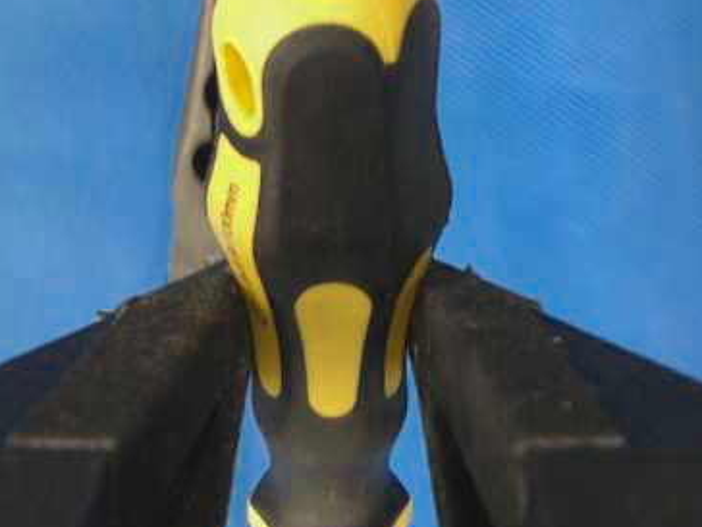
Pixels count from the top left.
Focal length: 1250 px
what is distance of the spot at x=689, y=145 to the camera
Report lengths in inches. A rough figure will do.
10 inches
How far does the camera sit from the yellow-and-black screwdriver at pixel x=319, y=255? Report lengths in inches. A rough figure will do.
5 inches
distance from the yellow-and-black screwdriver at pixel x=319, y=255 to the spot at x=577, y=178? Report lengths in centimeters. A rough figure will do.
14 centimeters
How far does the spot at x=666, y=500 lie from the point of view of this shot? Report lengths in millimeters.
83 millimeters
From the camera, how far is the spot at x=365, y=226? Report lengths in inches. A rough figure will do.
5 inches
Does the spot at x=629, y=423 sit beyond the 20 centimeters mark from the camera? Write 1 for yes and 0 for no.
0
